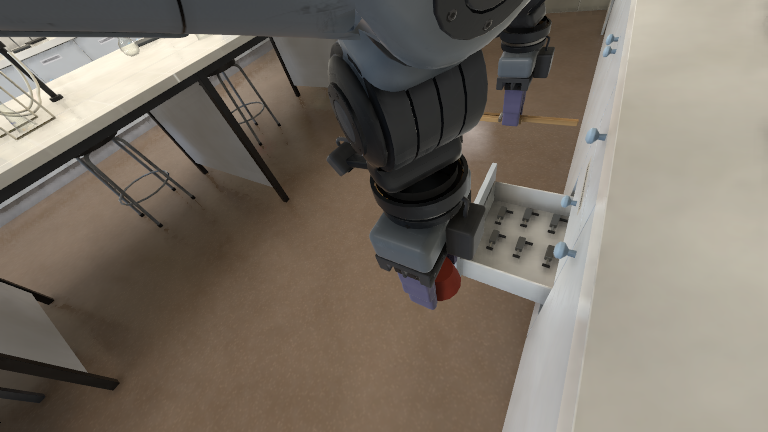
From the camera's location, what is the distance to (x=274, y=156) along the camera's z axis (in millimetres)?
2327

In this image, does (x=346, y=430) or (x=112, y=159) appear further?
(x=112, y=159)

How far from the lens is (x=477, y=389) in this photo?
3.363ft

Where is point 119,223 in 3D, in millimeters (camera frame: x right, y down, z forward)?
(-2039, 58, 2184)

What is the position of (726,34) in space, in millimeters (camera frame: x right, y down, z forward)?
(515, -273, 426)

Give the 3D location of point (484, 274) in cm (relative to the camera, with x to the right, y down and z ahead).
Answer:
(30.2, 17.6, 85.2)

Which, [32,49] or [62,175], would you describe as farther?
[62,175]

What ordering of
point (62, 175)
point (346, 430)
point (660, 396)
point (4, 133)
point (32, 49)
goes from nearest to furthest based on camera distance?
point (660, 396) → point (346, 430) → point (4, 133) → point (32, 49) → point (62, 175)

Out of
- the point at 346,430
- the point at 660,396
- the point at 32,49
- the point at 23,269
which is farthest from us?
the point at 32,49

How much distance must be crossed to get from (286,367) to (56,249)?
228.7 cm

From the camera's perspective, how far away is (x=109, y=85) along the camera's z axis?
49.57 inches

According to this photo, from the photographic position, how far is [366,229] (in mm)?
1619

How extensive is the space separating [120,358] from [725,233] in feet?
6.95

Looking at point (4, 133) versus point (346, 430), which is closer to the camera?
point (346, 430)

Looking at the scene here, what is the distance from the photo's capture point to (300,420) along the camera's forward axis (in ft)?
3.55

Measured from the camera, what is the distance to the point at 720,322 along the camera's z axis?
20.5 cm

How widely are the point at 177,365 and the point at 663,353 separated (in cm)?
173.6

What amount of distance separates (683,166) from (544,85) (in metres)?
2.28

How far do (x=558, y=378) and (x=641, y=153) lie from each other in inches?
11.24

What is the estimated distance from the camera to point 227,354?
1.31 metres

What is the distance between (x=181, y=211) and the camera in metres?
2.11

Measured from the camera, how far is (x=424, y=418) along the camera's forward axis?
3.293ft

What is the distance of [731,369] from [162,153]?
3637 mm
